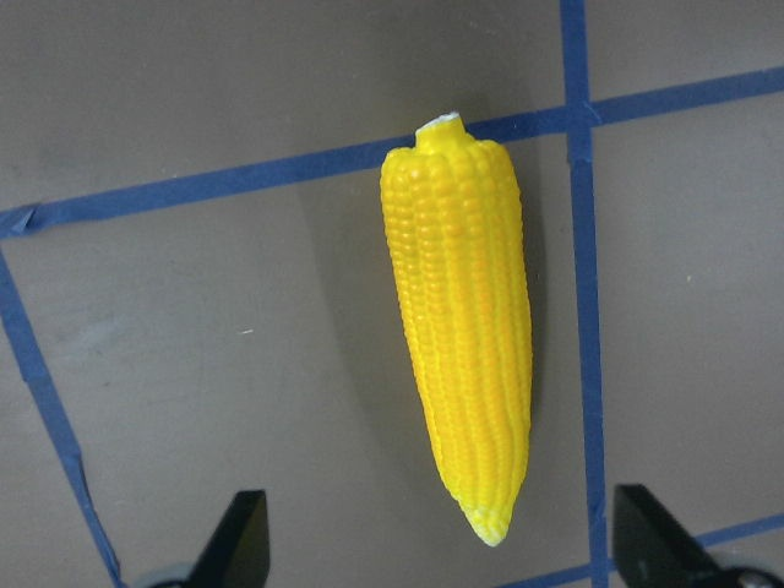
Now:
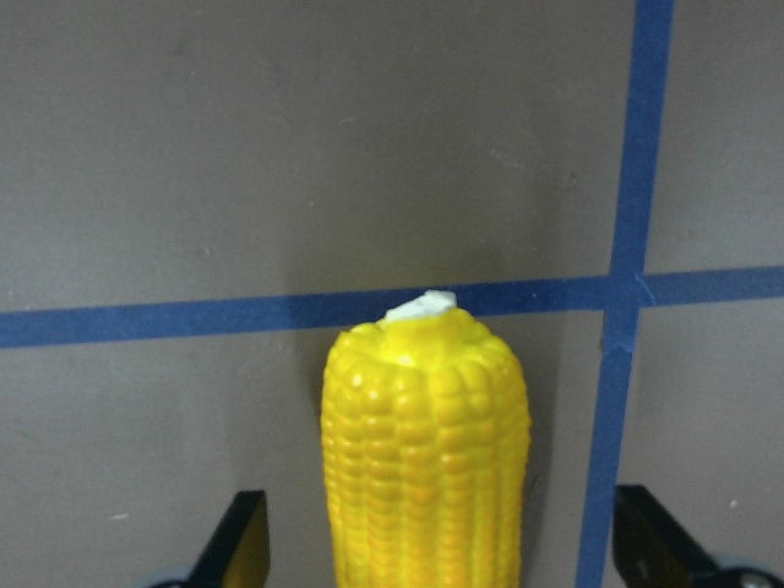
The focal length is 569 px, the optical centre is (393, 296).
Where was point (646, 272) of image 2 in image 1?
[591, 100]
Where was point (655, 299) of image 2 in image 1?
[601, 119]
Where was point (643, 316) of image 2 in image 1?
[594, 134]
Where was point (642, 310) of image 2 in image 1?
[593, 129]
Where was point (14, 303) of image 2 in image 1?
[165, 173]
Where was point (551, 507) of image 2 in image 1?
[554, 295]
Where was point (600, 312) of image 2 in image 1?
[564, 134]
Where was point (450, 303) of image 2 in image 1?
[456, 115]
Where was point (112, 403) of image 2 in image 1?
[234, 241]
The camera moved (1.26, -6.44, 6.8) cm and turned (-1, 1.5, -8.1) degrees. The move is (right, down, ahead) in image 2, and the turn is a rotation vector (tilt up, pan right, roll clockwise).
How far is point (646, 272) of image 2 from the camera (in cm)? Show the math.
Same point in image 1: (591, 100)
Lens distortion: small
Corrected for the turn = (591, 100) rotated by (1, -1.5, 8.1) degrees = (602, 120)
Disparity in y = 120 - 272 = -152 px
Pixels from centre = 120 - 296 = -176 px
Depth = (focal length * move down - pixels from centre * move ahead) / disparity = (569 * (-6.44) - (-176) * 6.8) / (-152) = (-3664.36 - (-1196.8)) / (-152) = -2467.56 / (-152) = 16.2 cm
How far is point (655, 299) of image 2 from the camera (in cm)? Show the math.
Same point in image 1: (601, 119)
Lens distortion: small
Corrected for the turn = (601, 119) rotated by (1, -1.5, 8.1) degrees = (609, 140)
Disparity in y = 140 - 299 = -159 px
Pixels from centre = 140 - 296 = -156 px
Depth = (focal length * move down - pixels from centre * move ahead) / disparity = (569 * (-6.44) - (-156) * 6.8) / (-159) = (-3664.36 - (-1060.8)) / (-159) = -2603.56 / (-159) = 16.4 cm
